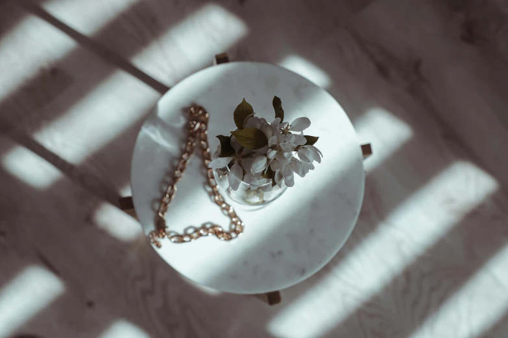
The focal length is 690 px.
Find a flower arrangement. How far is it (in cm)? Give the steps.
Location: (266, 149)
Edge pixels: (208, 165), (318, 149)
Apparent size = √((318 - 208)² + (165 - 149)²) = 111 px
True size ≈ 15.5 cm
Depth = focal length × true size / apparent size = 690 × 15.5 / 111 = 96.4 cm
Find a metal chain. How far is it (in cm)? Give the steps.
Location: (171, 190)
Edge pixels: (193, 239), (198, 106)
Apparent size = √((198 - 193)² + (239 - 106)²) = 133 px
True size ≈ 23.2 cm
Depth = focal length × true size / apparent size = 690 × 23.2 / 133 = 120.4 cm
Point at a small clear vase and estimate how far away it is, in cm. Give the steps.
Location: (248, 190)
Edge pixels: (215, 180), (278, 197)
Apparent size = √((278 - 215)² + (197 - 180)²) = 65 px
True size ≈ 10.5 cm
Depth = focal length × true size / apparent size = 690 × 10.5 / 65 = 111.5 cm
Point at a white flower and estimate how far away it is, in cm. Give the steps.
Location: (235, 166)
Edge pixels: (232, 136), (233, 190)
Apparent size = √((233 - 232)² + (190 - 136)²) = 54 px
True size ≈ 7.6 cm
Depth = focal length × true size / apparent size = 690 × 7.6 / 54 = 97.1 cm
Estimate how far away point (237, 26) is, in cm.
163.8
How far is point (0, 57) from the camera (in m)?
1.59
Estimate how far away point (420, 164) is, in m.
1.59
